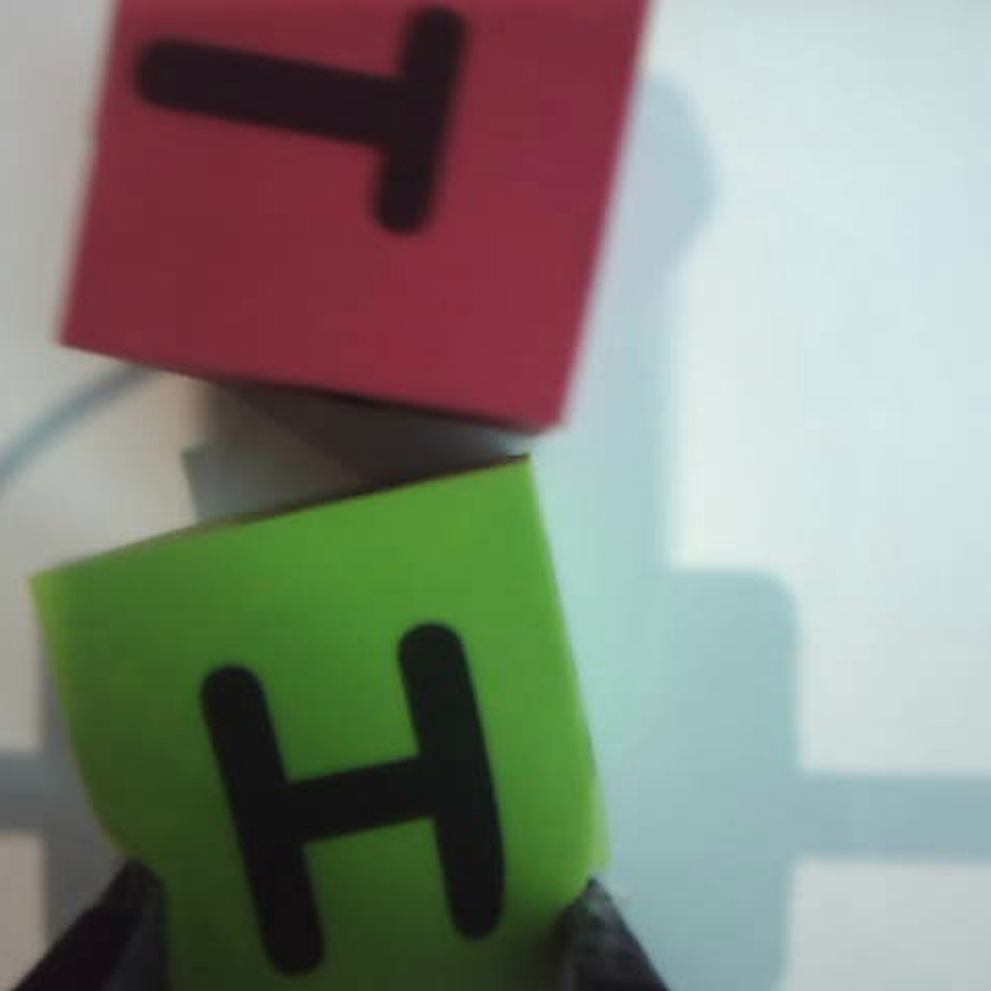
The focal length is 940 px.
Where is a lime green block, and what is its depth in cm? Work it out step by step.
Pixel: (323, 707)
Edge pixels: (99, 815), (582, 712)
Size in the image = sqrt((582 - 99)**2 + (815 - 712)**2) = 494 px
True size ~ 4.8 cm
Distance from the camera = focal length * true size / size in the image = 940 * 4.8 / 494 = 9.1 cm
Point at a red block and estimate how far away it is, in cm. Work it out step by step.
Pixel: (349, 195)
Edge pixels: (100, 139), (604, 216)
Size in the image = sqrt((604 - 100)**2 + (216 - 139)**2) = 510 px
True size ~ 4.9 cm
Distance from the camera = focal length * true size / size in the image = 940 * 4.9 / 510 = 9.0 cm
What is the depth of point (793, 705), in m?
0.140
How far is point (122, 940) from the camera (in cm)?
7.8
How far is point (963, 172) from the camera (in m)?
0.135
